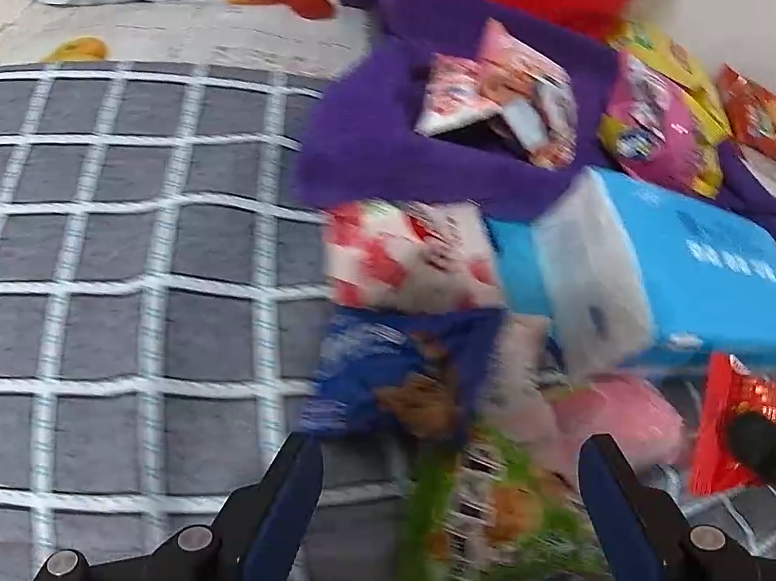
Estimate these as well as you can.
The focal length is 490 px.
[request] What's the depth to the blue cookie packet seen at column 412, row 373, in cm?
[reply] Its depth is about 15.9 centimeters.
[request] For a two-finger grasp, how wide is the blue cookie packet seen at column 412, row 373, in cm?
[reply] Something like 3.9 centimeters.
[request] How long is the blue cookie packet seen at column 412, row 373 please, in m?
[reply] About 0.056 meters.
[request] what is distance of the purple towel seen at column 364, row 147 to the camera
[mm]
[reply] About 189 millimeters from the camera.
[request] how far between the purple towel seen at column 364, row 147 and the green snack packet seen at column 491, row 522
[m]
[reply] Roughly 0.149 meters in a straight line.
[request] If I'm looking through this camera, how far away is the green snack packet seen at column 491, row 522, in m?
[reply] Approximately 0.134 meters.
